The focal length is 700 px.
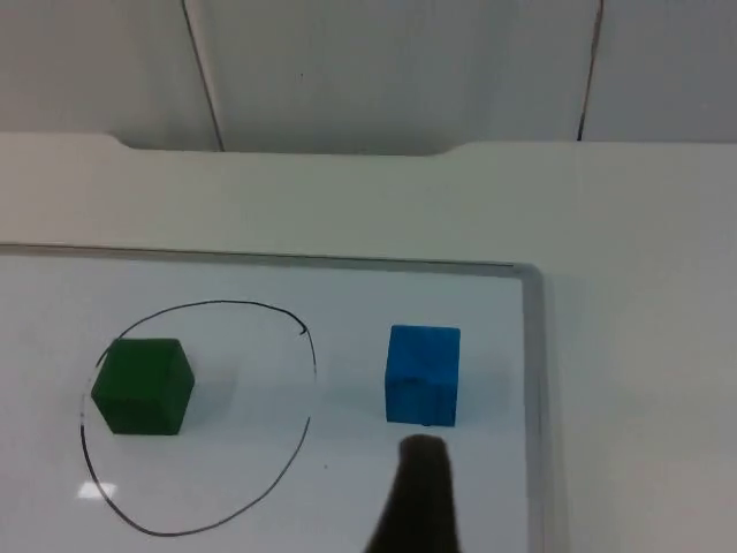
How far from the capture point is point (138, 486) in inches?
18.79

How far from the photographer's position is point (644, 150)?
70.6 centimetres

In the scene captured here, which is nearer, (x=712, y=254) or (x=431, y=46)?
(x=712, y=254)

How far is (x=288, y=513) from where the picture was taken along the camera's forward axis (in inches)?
17.86

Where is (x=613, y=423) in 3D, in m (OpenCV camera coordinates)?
(0.169, 0.087, 0.485)

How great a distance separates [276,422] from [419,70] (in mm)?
397

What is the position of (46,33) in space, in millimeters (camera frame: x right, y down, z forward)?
(-334, -274, 739)

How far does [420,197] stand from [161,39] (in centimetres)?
31.5

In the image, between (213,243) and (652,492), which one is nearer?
(652,492)

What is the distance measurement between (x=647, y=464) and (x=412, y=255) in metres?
0.26

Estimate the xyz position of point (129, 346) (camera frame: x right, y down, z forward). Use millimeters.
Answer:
(-167, 35, 497)

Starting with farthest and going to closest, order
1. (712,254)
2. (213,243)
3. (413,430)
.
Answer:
1. (213,243)
2. (712,254)
3. (413,430)

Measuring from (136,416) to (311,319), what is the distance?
157 millimetres

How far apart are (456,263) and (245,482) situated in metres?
0.26

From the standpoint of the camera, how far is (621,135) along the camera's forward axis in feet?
2.40

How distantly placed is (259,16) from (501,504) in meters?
0.51

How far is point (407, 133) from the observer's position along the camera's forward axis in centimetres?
76.6

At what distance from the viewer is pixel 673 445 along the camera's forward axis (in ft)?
1.54

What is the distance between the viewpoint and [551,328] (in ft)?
1.80

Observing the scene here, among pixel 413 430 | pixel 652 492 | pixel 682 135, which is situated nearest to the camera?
pixel 652 492

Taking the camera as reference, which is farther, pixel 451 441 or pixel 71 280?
pixel 71 280

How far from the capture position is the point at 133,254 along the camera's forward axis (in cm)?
64.8

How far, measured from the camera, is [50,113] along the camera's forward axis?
812mm
